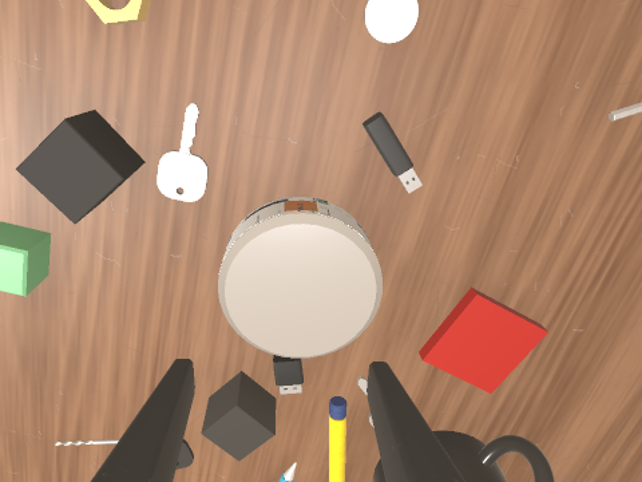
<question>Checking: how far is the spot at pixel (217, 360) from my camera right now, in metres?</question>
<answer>About 0.281 m.</answer>
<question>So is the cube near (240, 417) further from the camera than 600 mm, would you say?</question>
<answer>No.</answer>
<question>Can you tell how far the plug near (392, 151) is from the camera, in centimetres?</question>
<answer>About 22.6 cm.</answer>
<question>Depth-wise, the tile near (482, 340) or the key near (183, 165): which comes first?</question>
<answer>The key.</answer>
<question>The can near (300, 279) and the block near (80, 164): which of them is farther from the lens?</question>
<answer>The can.</answer>
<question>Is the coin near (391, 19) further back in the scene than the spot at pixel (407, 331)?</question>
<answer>No.</answer>
